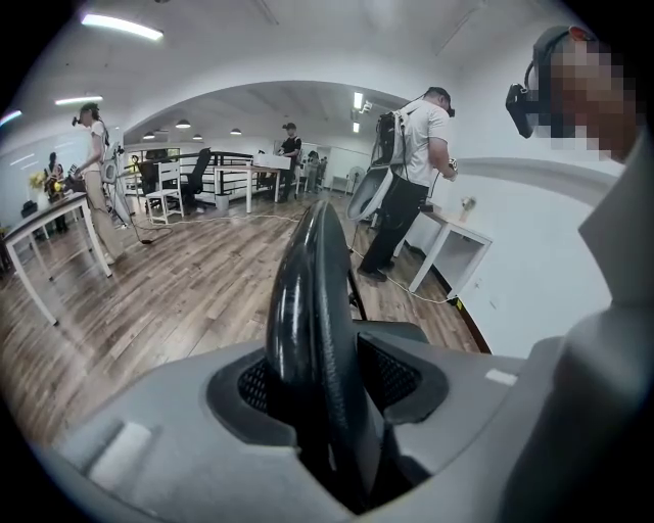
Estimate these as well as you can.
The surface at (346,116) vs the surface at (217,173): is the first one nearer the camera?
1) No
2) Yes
1) No
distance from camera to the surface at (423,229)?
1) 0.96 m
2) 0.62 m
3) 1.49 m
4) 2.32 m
4) 2.32 m
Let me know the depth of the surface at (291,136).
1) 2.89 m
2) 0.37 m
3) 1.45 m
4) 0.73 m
1) 2.89 m
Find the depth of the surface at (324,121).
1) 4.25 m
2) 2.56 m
1) 4.25 m
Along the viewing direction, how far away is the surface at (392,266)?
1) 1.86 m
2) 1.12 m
1) 1.86 m
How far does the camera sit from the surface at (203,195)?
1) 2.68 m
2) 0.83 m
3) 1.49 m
1) 2.68 m
